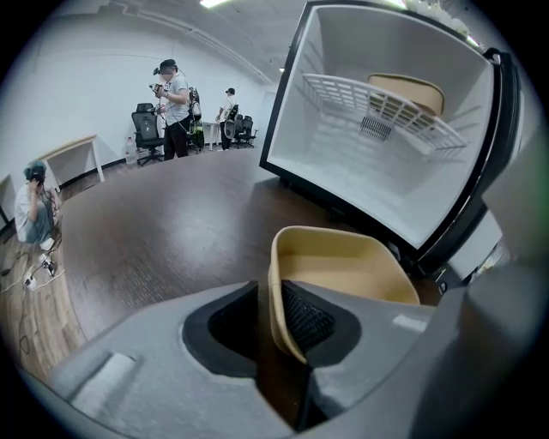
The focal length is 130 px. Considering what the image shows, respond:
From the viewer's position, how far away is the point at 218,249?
0.437 ft

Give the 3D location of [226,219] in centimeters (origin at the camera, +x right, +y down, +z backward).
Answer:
(-6.4, 0.2, -17.4)

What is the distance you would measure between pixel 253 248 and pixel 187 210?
111 millimetres

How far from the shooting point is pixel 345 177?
350 millimetres

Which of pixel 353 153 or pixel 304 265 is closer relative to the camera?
pixel 304 265

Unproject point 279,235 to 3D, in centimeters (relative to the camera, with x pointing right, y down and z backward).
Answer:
(0.7, 1.7, -12.2)

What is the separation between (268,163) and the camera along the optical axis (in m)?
0.299

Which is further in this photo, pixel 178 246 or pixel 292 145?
pixel 292 145

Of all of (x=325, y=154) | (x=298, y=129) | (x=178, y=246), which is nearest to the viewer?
(x=178, y=246)

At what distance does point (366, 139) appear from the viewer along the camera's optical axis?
0.302 m

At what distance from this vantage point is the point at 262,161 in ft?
1.006

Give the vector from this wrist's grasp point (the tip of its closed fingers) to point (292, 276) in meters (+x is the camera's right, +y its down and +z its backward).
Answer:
(0.013, 0.010, -0.020)

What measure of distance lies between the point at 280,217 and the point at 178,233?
14.7 cm

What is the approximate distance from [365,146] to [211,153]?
50.9 cm

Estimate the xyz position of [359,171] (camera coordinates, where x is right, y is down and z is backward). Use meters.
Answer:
(0.275, -0.143, -0.349)

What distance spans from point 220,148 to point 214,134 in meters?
0.497

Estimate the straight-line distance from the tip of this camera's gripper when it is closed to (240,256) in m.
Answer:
0.050

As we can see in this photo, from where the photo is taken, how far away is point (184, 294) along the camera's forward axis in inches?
3.44

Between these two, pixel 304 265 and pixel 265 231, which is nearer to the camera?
pixel 304 265

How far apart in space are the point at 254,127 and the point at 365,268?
17.890 ft

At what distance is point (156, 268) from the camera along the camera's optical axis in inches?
3.69

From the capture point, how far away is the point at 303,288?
8.6 cm

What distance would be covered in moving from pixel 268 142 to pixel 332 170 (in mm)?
219

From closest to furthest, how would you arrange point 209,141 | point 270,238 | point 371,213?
point 270,238 < point 371,213 < point 209,141

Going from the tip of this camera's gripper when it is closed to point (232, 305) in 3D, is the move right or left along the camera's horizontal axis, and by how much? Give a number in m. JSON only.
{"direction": "left", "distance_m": 0.032}

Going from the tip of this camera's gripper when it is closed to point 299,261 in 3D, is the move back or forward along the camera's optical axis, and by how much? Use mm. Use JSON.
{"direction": "forward", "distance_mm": 32}

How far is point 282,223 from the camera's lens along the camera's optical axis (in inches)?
7.81
